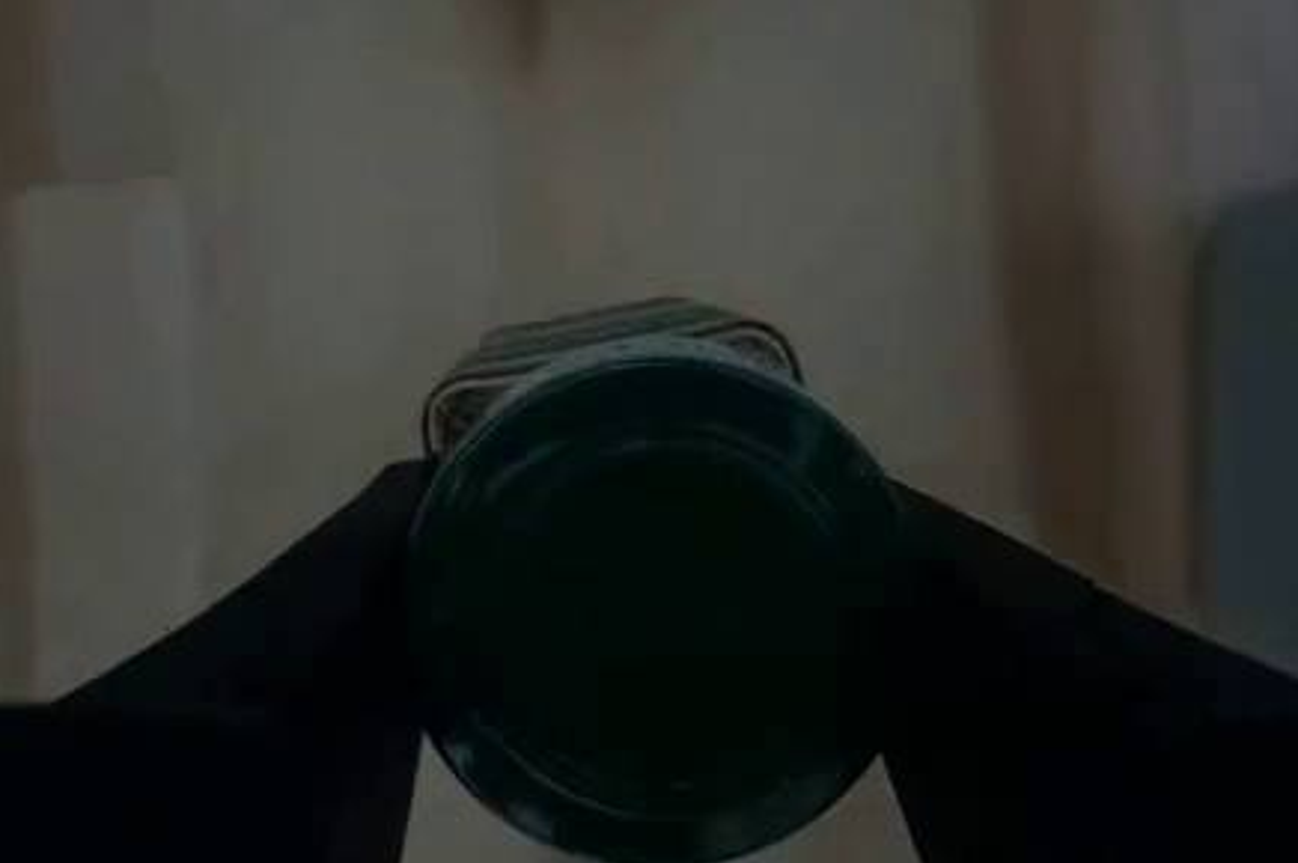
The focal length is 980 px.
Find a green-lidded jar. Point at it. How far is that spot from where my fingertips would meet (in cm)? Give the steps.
Where the fingertips would meet: pixel (655, 506), depth ≈ 10.9 cm
Green-lidded jar: pixel (659, 560), depth ≈ 7.9 cm
Ahead = object depth - fingertip depth = 7.9 - 10.9 = -3.0 cm
Right of the fingertips ≈ -0.3 cm
Down from the fingertips ≈ -0.1 cm
Straight-line distance = sqrt(ahead^2 + right^2 + down^2) = sqrt((-3.0)^2 + (-0.3)^2 + (-0.1)^2) = 3.0 cm
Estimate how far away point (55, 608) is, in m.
0.24
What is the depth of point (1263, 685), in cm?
6.1
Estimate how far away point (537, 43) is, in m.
0.24
